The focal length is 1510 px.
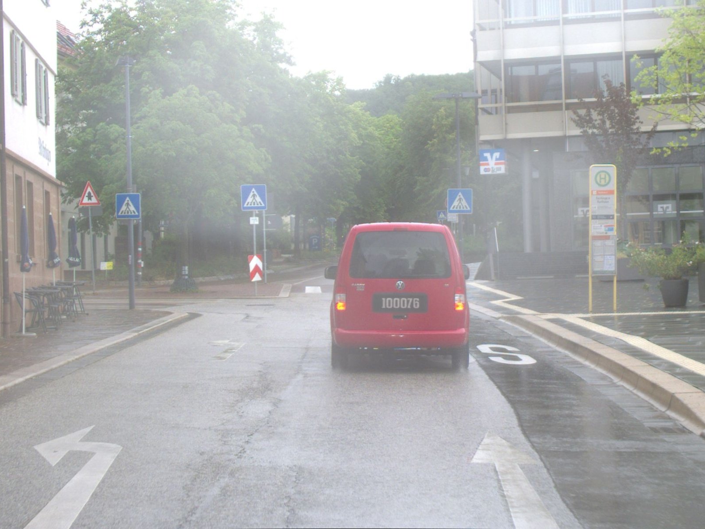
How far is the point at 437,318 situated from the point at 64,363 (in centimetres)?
487

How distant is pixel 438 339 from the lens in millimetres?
17779

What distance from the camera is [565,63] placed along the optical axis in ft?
212

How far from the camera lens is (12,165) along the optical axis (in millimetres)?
25804

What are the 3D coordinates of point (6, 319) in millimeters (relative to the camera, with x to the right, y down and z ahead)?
(-5827, 918, 25433)

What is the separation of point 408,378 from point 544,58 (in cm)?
4683

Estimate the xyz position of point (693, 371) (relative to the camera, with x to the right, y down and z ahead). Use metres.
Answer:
(3.82, 1.19, 16.93)

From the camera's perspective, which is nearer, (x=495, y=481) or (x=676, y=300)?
(x=495, y=481)

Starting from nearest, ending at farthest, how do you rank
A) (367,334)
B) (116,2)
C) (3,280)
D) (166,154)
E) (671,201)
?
1. (367,334)
2. (3,280)
3. (166,154)
4. (671,201)
5. (116,2)

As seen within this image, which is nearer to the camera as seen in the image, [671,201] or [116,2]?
[671,201]

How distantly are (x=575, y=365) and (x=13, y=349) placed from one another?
310 inches

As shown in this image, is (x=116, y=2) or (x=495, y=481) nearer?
(x=495, y=481)

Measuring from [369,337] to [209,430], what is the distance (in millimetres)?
5467

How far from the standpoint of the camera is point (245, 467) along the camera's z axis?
1039cm

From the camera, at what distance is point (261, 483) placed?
9868 mm

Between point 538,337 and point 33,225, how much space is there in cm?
977

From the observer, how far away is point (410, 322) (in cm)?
1788

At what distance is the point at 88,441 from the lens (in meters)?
11.9

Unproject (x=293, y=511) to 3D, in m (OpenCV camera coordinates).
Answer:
(-0.34, 1.41, 8.71)

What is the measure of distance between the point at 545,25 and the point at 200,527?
57.3 meters

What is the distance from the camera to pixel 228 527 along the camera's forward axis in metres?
8.25

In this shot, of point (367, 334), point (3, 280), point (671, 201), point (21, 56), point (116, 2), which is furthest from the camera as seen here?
point (116, 2)

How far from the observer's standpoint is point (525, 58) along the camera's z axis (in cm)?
6282
